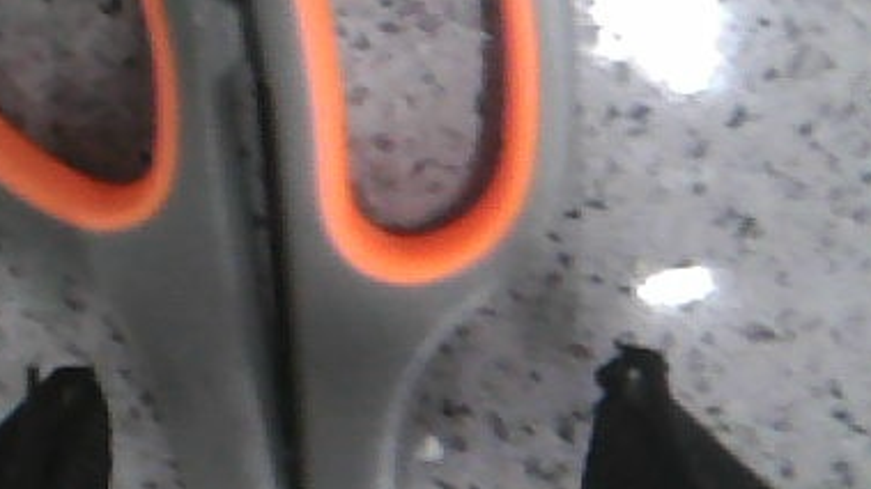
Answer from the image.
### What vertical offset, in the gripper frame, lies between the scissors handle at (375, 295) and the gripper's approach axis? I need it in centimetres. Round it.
Up by 1 cm

